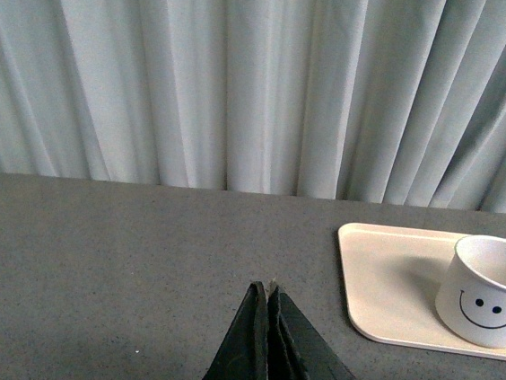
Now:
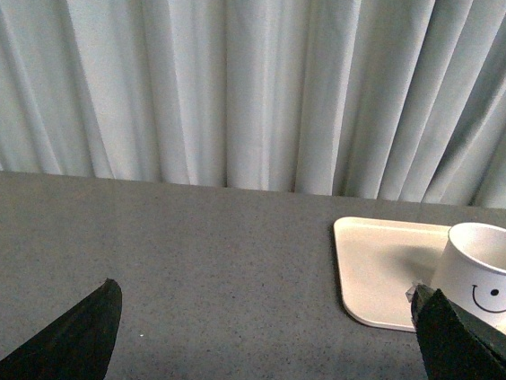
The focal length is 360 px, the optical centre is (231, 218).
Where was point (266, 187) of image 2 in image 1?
[267, 189]
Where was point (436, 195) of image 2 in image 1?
[444, 199]
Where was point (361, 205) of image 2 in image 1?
[366, 209]
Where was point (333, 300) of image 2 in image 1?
[338, 313]
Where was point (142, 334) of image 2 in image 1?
[137, 350]
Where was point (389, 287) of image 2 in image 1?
[396, 301]
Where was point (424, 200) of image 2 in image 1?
[431, 205]
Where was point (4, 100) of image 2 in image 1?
out of view
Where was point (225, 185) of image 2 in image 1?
[225, 187]
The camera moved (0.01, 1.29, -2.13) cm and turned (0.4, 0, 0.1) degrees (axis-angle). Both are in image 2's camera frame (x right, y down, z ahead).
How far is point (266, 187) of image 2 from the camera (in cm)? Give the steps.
Match in image 1: (267, 189)
Lens distortion: small
Corrected for the turn = (267, 189) rotated by (-0.4, 0, -0.1) degrees = (267, 191)
Parallax in y = 191 - 187 = 4 px, too small to triangulate
Depth by eye ≈ 69.2 cm
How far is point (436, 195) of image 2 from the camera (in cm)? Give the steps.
Match in image 1: (444, 199)
Lens distortion: small
Corrected for the turn = (444, 199) rotated by (-0.4, 0, -0.1) degrees = (444, 201)
Parallax in x = 444 - 436 = 8 px, too small to triangulate
Depth by eye ≈ 63.3 cm
